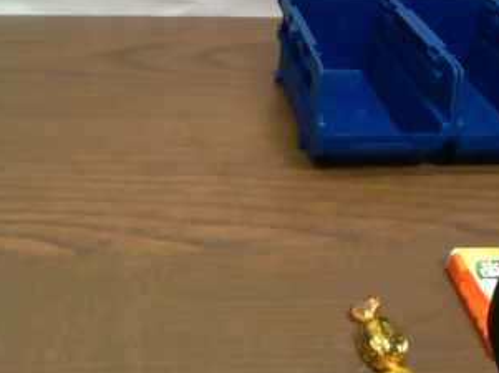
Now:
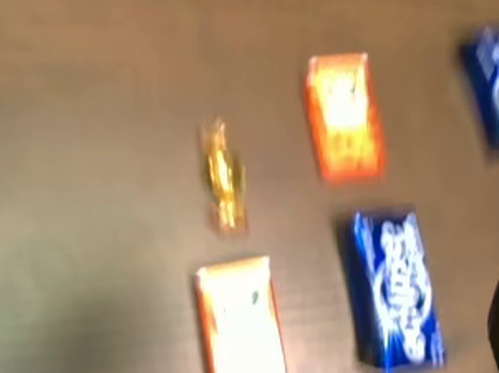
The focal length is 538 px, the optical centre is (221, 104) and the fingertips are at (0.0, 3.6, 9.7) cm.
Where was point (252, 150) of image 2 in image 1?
[408, 333]
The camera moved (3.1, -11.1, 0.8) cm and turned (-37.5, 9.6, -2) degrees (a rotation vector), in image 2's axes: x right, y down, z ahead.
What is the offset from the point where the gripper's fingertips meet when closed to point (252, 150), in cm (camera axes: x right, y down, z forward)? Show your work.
Same point in image 1: (408, 333)
Lens distortion: small
With the camera's turn undone = (408, 333) rotated by (37.5, -9.6, 2) degrees = (301, -33)
Disparity in y = -33 - 150 = -183 px
Pixels from centre = -33 - 104 = -137 px
Depth = (focal length × move down - pixels from centre × move ahead) / disparity = (538 × (-11.1) - (-137) × 0.8) / (-183) = (-5971.8 - (-109.6)) / (-183) = -5862.2 / (-183) = 32.0 cm
Right of the camera = (x - centre x) × depth / focal length = (252 - 221) × 32.0 / 538 = 1.8 cm
Down from the camera = (y - centre y) × depth / focal length = (150 - 104) × 32.0 / 538 = 2.7 cm
Offset = (right, down, depth) - fingertips = (1.8, 2.7, 32.0) - (0.0, 3.6, 9.7) = (1.8, -0.9, 22.3) cm
Between the fingers? no
